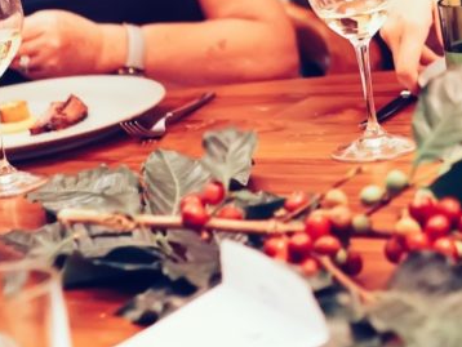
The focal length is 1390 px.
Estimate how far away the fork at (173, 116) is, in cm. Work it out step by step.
Edge pixels: (121, 128), (215, 95)
Physical size ~ 11.0 cm
Apparent size = sqrt((215 - 121)**2 + (128 - 95)**2) = 100 px
Depth = focal length * physical size / apparent size = 1390 * 11.0 / 100 = 152.9 cm
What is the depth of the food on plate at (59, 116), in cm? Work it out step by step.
Edge pixels: (30, 131), (85, 103)
Physical size ~ 7.0 cm
Apparent size = sqrt((85 - 30)**2 + (131 - 103)**2) = 62 px
Depth = focal length * physical size / apparent size = 1390 * 7.0 / 62 = 156.9 cm
